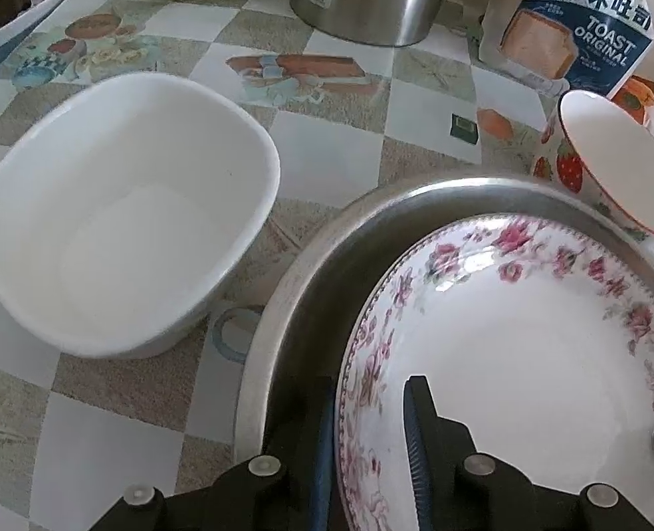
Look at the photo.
depth order the surface at column 593, row 122 vs the surface at column 318, row 393 - farther ... the surface at column 593, row 122
3D distance between the surface at column 369, row 204 and the surface at column 204, row 385 ... 0.10 meters
how much farther the surface at column 238, row 6 is than the surface at column 567, row 431 ... 0.15 meters
the surface at column 369, row 204 to the surface at column 76, row 345 depth separation ... 0.05 meters
